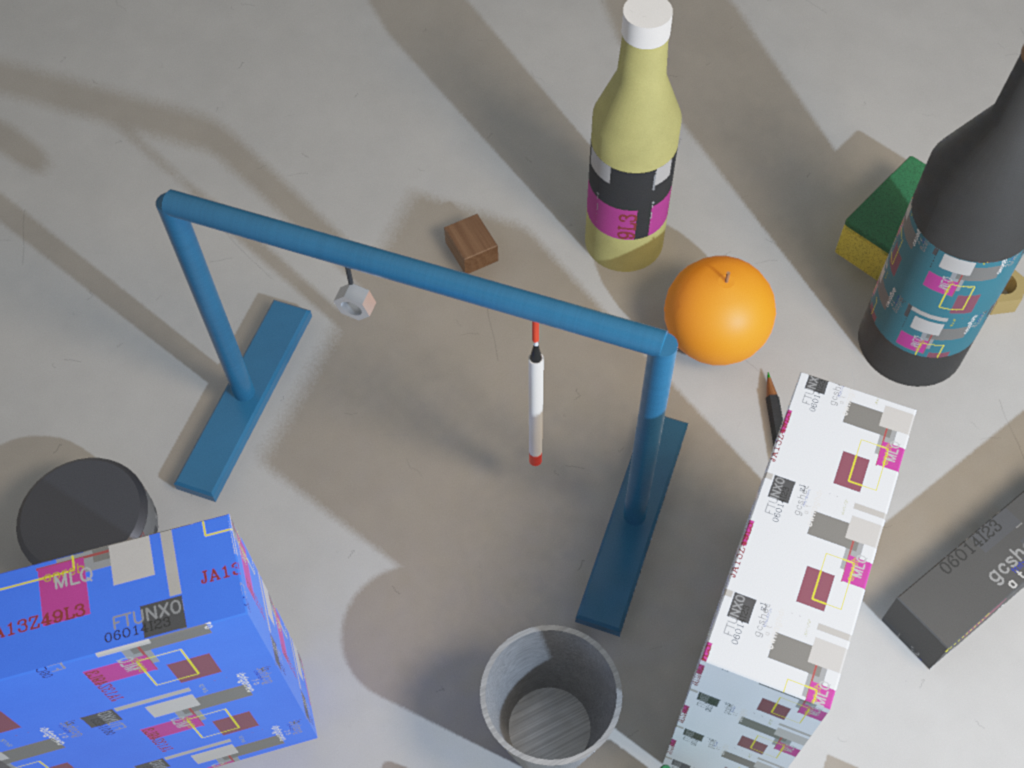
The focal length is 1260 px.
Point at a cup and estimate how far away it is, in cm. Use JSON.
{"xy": [551, 696], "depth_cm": 78.2}
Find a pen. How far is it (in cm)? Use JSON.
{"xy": [535, 405], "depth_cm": 74.5}
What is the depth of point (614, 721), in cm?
70.1
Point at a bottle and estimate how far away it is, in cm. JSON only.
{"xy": [634, 145], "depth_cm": 82.8}
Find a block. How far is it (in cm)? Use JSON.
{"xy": [471, 244], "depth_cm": 93.9}
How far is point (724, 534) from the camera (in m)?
0.840
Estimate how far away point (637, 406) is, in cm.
89.0
